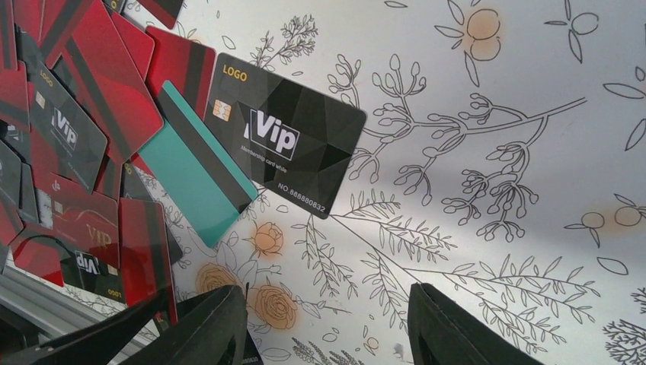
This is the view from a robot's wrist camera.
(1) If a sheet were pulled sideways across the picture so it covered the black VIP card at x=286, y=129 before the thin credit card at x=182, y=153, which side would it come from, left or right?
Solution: Right.
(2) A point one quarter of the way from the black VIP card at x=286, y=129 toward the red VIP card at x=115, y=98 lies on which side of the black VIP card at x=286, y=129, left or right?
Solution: Left.
